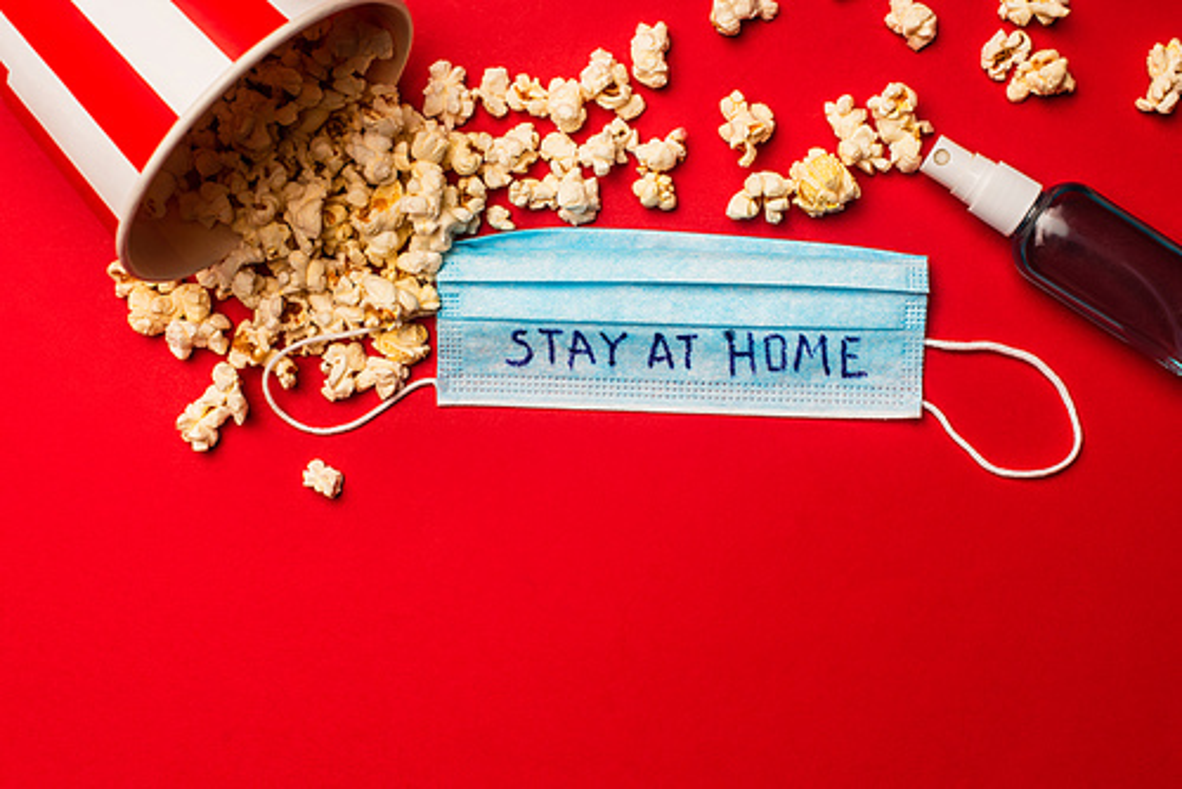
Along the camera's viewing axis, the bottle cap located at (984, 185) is 0.539 m out.
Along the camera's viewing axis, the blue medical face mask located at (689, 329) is 0.566 m out.
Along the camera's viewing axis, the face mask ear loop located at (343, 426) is 0.581 m out.
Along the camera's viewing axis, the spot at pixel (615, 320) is 0.566 m out.
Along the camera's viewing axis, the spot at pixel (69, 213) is 0.582 m out.
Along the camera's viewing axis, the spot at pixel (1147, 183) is 0.556 m out.
